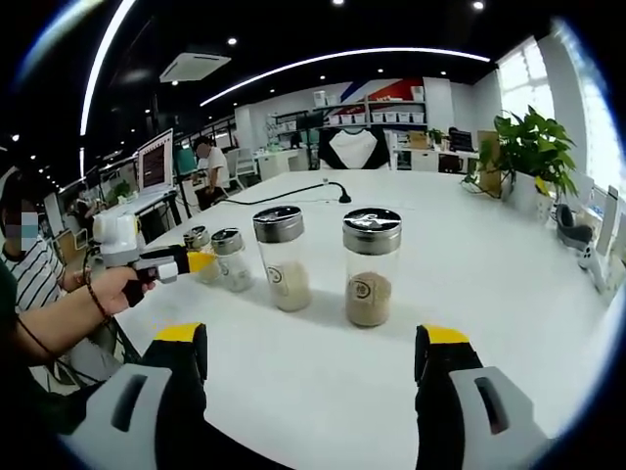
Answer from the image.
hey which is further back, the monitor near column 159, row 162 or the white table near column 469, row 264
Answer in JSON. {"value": "monitor"}
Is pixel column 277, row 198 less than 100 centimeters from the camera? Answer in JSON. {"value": true}
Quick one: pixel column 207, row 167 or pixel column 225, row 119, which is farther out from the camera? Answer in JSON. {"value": "pixel column 225, row 119"}
